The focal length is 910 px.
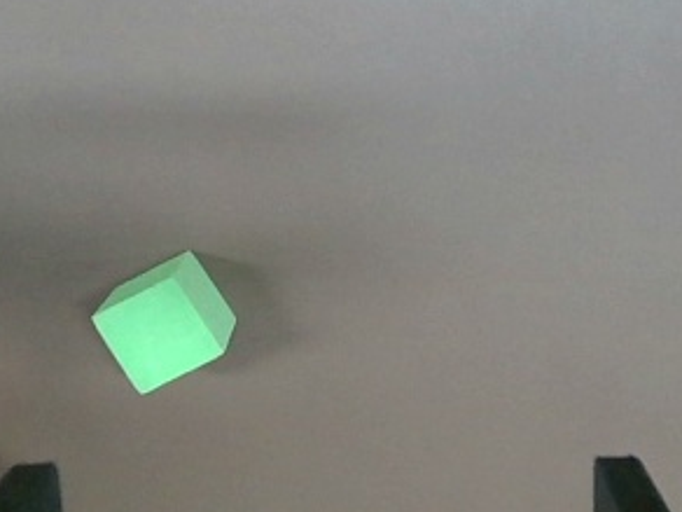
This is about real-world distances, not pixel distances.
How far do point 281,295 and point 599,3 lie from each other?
0.943 feet

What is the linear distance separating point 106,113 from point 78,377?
188mm

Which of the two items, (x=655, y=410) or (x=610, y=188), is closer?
(x=610, y=188)

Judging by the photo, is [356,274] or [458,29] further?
[356,274]

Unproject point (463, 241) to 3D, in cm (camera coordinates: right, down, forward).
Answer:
(8.3, -1.0, 61.2)

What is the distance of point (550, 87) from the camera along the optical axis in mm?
579

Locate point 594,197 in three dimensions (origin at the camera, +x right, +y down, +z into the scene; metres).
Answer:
(0.171, -0.039, 0.600)

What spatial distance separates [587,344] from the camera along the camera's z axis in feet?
2.07

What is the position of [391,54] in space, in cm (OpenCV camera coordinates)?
(3.3, -13.1, 57.7)

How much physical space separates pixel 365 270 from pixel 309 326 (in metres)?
0.06

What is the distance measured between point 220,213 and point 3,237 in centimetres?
14.8

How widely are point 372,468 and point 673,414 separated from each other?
21.7cm

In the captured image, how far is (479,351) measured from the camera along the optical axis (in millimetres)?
635

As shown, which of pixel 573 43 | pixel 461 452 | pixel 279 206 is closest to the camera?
pixel 573 43

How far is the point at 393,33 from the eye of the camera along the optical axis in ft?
1.88

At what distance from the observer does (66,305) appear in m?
0.64

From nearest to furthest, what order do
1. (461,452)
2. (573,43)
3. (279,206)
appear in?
(573,43)
(279,206)
(461,452)

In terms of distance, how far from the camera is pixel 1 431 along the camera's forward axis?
66.7 centimetres

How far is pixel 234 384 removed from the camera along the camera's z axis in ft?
2.13

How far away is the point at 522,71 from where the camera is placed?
1.892 feet

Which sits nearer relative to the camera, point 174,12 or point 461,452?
point 174,12

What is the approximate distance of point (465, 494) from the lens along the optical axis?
0.67m

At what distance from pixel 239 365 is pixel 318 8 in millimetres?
252
